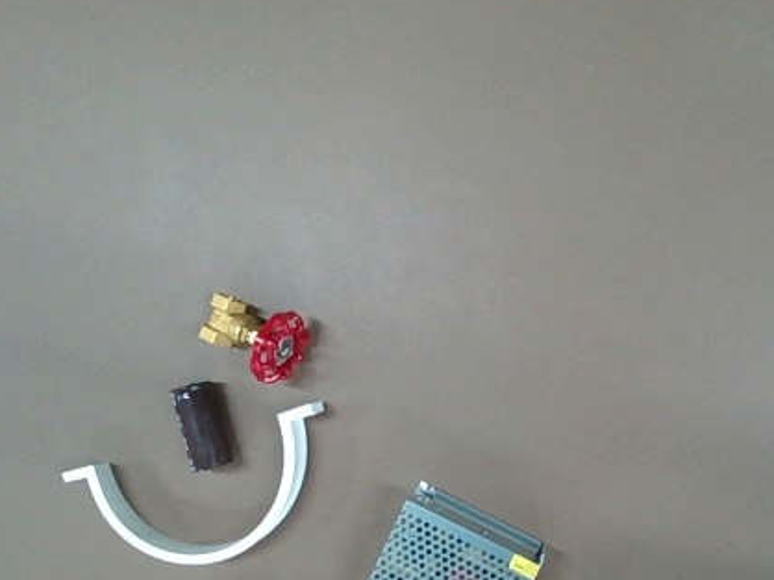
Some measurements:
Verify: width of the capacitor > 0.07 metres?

No.

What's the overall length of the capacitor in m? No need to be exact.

0.06 metres.

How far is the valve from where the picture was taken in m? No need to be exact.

0.47 metres.

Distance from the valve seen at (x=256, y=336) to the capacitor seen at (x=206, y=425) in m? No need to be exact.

0.08 metres.

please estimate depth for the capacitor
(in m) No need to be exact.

0.50 metres.

